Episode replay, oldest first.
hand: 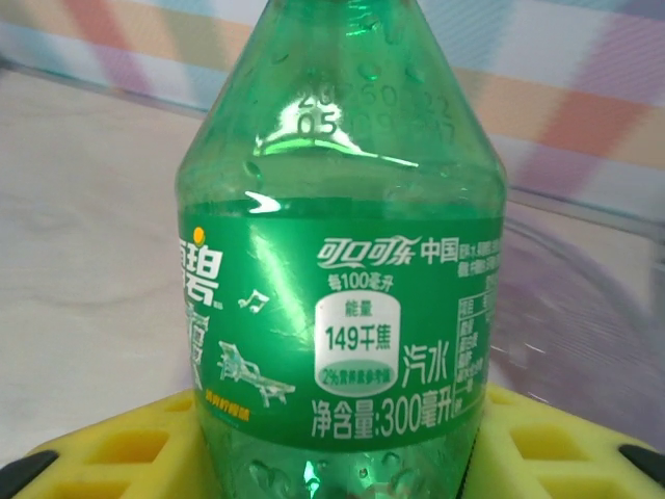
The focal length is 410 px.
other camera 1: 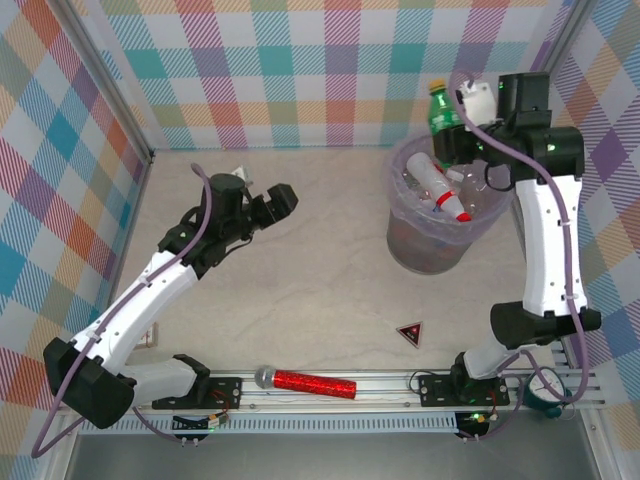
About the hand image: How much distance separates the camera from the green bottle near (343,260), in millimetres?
56 mm
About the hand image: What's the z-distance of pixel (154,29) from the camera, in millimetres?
579 mm
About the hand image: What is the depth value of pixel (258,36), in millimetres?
69 mm
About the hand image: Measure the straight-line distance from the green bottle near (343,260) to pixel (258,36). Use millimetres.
42 mm
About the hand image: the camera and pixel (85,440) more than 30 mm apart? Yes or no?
yes
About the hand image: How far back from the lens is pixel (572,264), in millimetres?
536 mm
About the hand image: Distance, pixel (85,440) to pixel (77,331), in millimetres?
543 mm
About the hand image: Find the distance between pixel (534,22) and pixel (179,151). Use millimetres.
507 mm
